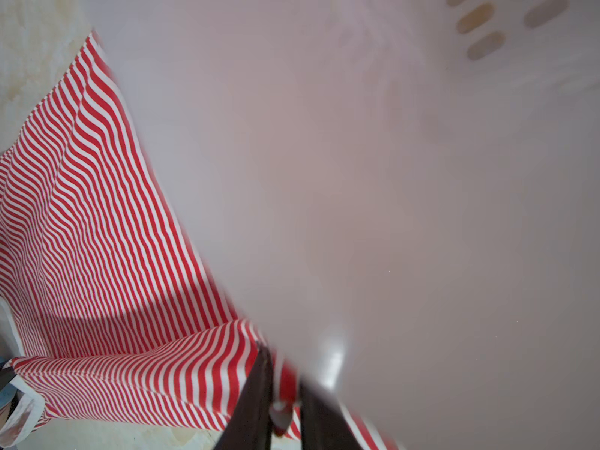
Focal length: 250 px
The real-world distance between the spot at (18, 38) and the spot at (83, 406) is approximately 36 cm.
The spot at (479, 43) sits 10 cm from the camera.
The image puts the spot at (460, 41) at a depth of 10 cm.
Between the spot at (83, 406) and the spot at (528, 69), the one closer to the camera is the spot at (528, 69).
